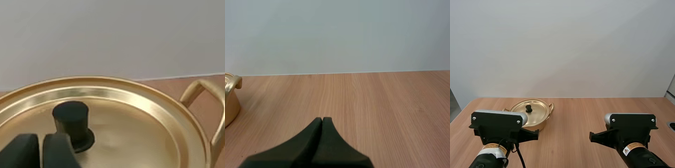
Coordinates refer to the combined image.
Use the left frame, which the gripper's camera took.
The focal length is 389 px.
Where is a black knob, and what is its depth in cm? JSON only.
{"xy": [71, 122], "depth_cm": 24.0}
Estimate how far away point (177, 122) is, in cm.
26.4
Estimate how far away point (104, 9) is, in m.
0.411
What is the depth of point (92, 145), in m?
0.247
